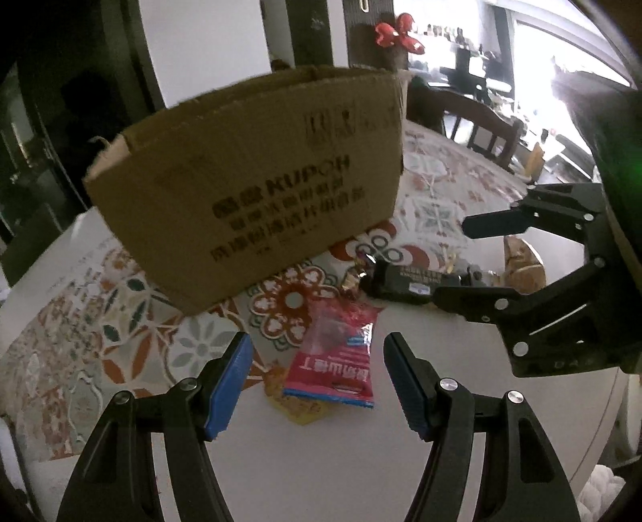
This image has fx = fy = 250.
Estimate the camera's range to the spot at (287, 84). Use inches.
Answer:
8.5
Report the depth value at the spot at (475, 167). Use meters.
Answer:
0.322
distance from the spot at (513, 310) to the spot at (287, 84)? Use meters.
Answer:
0.291
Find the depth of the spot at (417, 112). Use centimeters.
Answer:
56.8
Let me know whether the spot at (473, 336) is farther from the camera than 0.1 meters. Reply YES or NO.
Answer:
YES.
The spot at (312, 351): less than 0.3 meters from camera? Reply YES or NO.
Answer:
YES.
